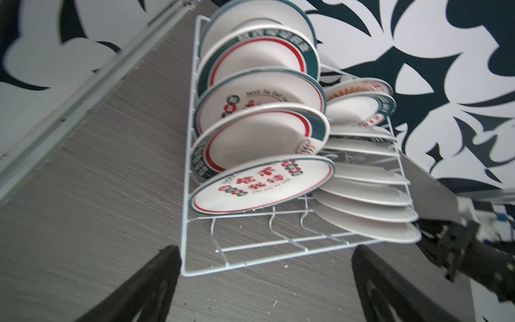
Q1. Given the gripper's current pointing direction, how far ahead of the fingertips is the white plate at x=270, y=180?
A1. 0.131 meters

Q2. If you want to line up with the white plate at x=270, y=180, is it a left or a right move?
A2. right

Q3. In this image, is the pale plate at x=390, y=231 less than 0.1 meters from the tips of the fingers?
A3. no

